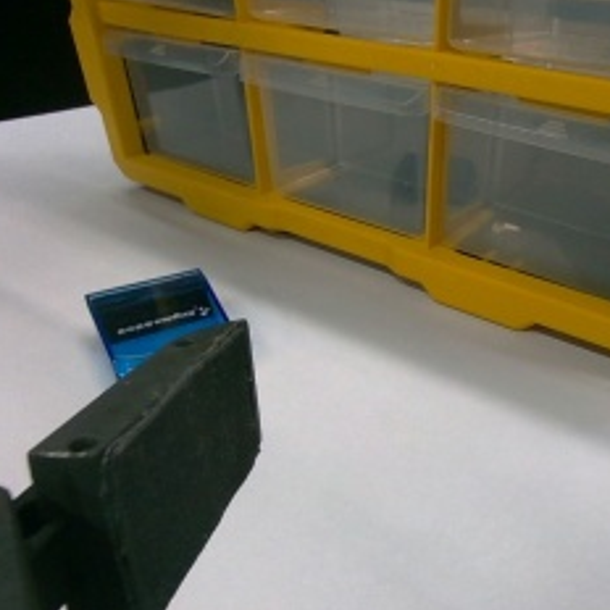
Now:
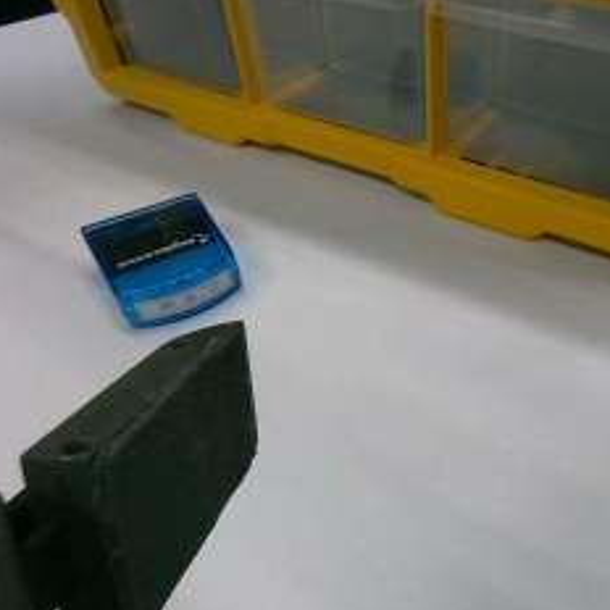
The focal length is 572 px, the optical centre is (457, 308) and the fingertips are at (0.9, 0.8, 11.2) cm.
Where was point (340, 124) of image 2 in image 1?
[344, 216]
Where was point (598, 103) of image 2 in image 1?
[585, 207]
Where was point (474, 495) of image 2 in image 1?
[457, 578]
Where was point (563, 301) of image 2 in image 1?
[551, 389]
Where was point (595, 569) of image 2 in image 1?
out of view
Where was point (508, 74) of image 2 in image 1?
[503, 179]
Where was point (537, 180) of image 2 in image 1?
[529, 274]
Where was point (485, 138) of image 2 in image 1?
[479, 234]
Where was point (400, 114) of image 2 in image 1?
[401, 210]
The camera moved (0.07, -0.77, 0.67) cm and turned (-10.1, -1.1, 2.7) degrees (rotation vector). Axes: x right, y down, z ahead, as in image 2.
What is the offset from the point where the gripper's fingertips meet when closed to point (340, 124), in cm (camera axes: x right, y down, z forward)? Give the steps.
Match in image 1: (344, 216)
Lens distortion: small
With the camera's turn undone = (344, 216) rotated by (10.1, 1.1, -2.7) degrees = (344, 115)
Parallax in y = 115 - 124 = -9 px, too small to triangulate
Depth ≈ 30.7 cm
Right of the camera = (x - centre x) × depth / focal length = (340 - 457) × 30.7 / 572 = -6.3 cm
Down from the camera = (y - centre y) × depth / focal length = (124 - 308) × 30.7 / 572 = -9.9 cm
From the fingertips = (right, down, depth) - fingertips = (-6.3, -9.9, 30.7) - (0.9, 0.8, 11.2) = (-7.2, -10.7, 19.5) cm
Would the fingertips close on that exact spot? no
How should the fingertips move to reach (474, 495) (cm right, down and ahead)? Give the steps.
Match in image 1: (457, 578)
Lens distortion: small
With the camera's turn undone = (457, 578) rotated by (10.1, 1.1, -2.7) degrees = (477, 463)
Parallax in y = 463 - 495 = -32 px
Pixels from centre = 463 - 308 = 155 px
Depth = (focal length × move down - pixels from centre × move ahead) / parallax = (572 × (-0.77) - 155 × 0.67) / (-32) = (-440.44 - 103.85) / (-32) = -544.29 / (-32) = 17.0 cm
Right of the camera = (x - centre x) × depth / focal length = (474 - 457) × 17.0 / 572 = 0.5 cm
Down from the camera = (y - centre y) × depth / focal length = (495 - 308) × 17.0 / 572 = 5.6 cm
From the fingertips = (right, down, depth) - fingertips = (0.5, 5.6, 17.0) - (0.9, 0.8, 11.2) = (-0.4, 4.8, 5.8) cm
Would the fingertips close on that exact spot? no
